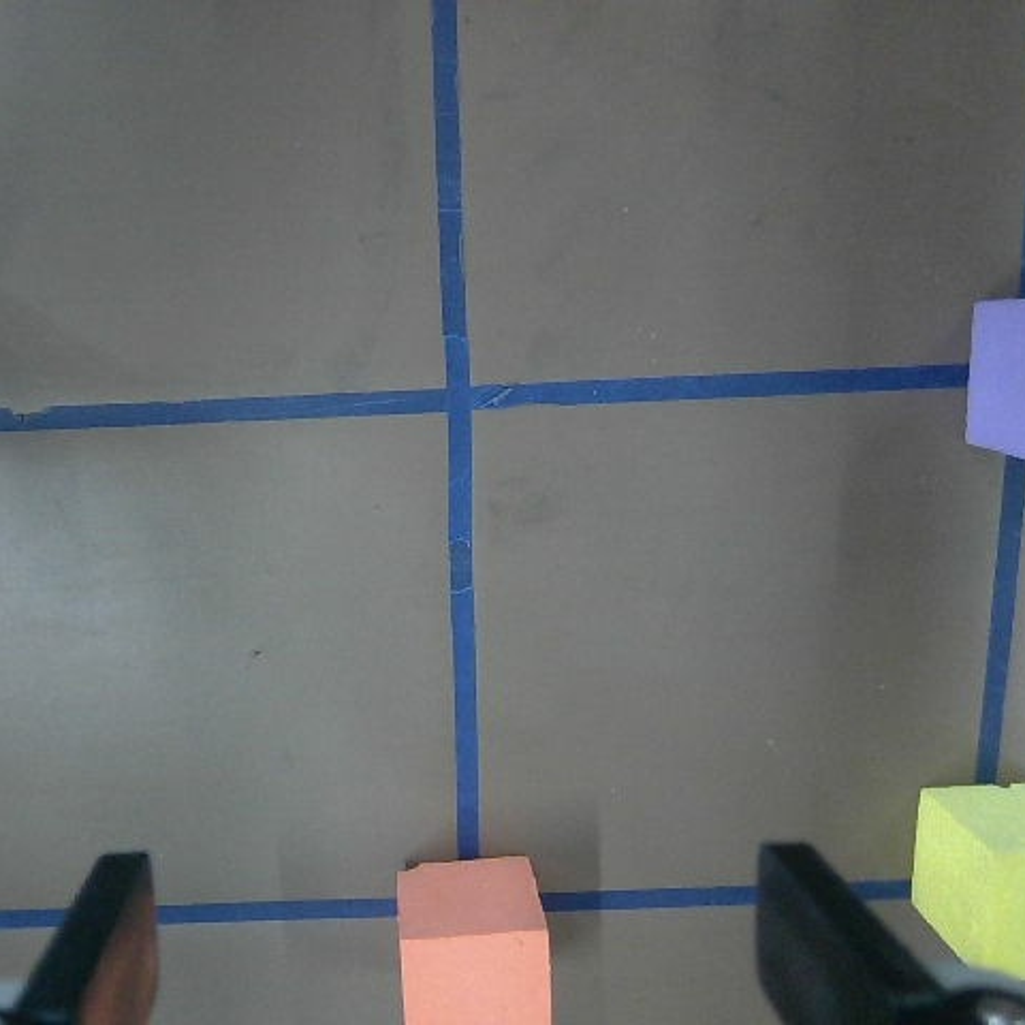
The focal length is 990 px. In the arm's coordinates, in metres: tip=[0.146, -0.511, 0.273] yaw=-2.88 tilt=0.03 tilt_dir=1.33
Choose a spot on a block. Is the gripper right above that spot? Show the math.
Block: pixel (472, 927)
Going straight down, the gripper lands at: (415, 554)
Offset right in the image ~ 0.021 m
Offset up in the image ~ -0.150 m
Image right, in the arm's axes = (cos(yaw), sin(yaw)) = (cos(-2.88), sin(-2.88)) = (-0.966, -0.259)
Image up, in the arm's axes = (-sin(yaw), cos(yaw)) = (0.259, -0.966)
Move = offset right * image right + offset up * image up = 0.021 * (-0.966, -0.259) + (-0.150) * (0.259, -0.966) = (-0.059, 0.139) m
Goal = tip + move = (0.146, -0.511) + (-0.059, 0.139) = (0.087, -0.372) m
Distance to move = sqrt((-0.059)**2 + 0.139**2) = 0.151 m
Lined up (within 0.02 m)? 0.151 >= 0.02, so no
